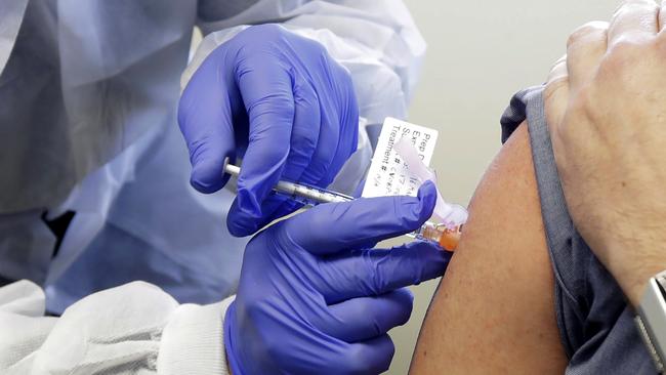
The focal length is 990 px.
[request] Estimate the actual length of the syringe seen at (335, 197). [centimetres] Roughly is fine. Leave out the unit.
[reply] 13
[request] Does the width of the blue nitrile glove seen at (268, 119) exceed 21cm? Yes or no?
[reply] no
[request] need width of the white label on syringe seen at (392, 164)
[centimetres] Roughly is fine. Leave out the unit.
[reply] 3
